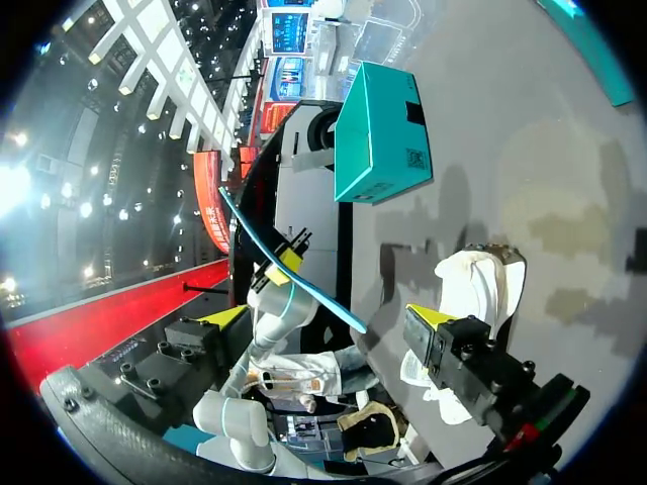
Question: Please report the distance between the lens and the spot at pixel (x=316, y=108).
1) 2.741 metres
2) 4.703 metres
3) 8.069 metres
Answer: 1) 2.741 metres

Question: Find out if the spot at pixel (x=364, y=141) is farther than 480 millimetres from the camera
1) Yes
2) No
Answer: 1) Yes

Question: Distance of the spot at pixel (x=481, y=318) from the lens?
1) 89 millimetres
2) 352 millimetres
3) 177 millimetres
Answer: 3) 177 millimetres

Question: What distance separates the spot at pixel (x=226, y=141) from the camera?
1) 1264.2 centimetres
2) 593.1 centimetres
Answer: 2) 593.1 centimetres

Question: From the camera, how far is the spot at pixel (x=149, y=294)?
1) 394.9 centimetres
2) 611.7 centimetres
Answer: 1) 394.9 centimetres

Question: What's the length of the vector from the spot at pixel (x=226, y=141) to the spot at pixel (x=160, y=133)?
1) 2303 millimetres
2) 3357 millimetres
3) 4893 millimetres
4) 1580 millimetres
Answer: 1) 2303 millimetres

